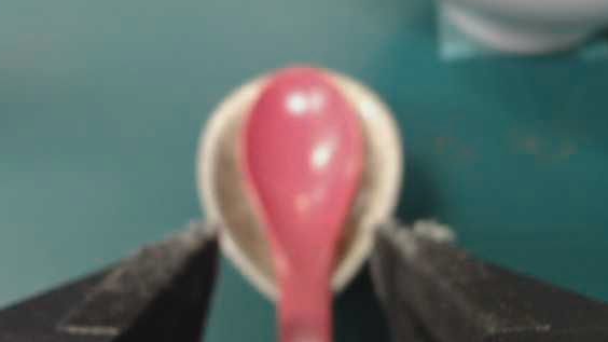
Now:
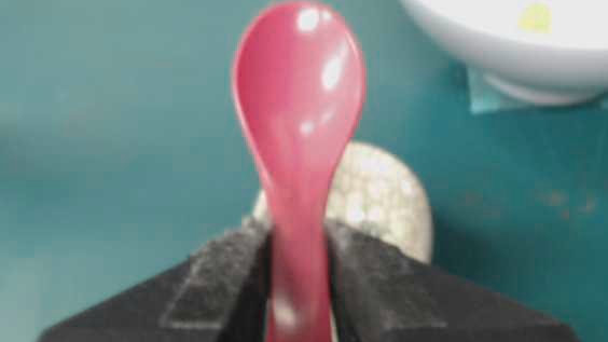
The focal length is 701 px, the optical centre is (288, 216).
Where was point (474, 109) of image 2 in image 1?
[444, 57]
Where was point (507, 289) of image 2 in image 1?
[477, 236]
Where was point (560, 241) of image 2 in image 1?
[534, 188]
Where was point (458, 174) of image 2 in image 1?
[427, 118]
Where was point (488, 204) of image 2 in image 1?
[458, 149]
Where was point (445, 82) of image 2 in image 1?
[415, 28]
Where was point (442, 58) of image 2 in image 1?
[412, 4]
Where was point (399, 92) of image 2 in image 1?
[366, 35]
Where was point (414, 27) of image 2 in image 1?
out of view
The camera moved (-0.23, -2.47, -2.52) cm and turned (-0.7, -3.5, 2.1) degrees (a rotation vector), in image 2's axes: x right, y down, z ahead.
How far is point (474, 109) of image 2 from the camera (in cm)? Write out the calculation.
Match in image 1: (444, 57)
Lens distortion: small
With the camera's turn undone = (444, 57) rotated by (0.7, 3.5, -2.1) degrees = (484, 39)
Parallax in y = 39 - 109 = -70 px
Pixels from centre = 39 - 216 = -177 px
Depth = (focal length · move down - pixels from centre · move ahead) / parallax = (701 · (-2.47) - (-177) · (-2.52)) / (-70) = (-1731.47 - 446.04) / (-70) = -2177.51 / (-70) = 31.1 cm
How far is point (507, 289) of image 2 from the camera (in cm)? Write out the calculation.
Match in image 1: (477, 236)
Lens distortion: small
With the camera's turn undone = (477, 236) rotated by (0.7, 3.5, -2.1) degrees = (524, 220)
Parallax in y = 220 - 289 = -69 px
Pixels from centre = 220 - 216 = 4 px
Depth = (focal length · move down - pixels from centre · move ahead) / parallax = (701 · (-2.47) - 4 · (-2.52)) / (-69) = (-1731.47 - (-10.08)) / (-69) = -1721.39 / (-69) = 24.9 cm
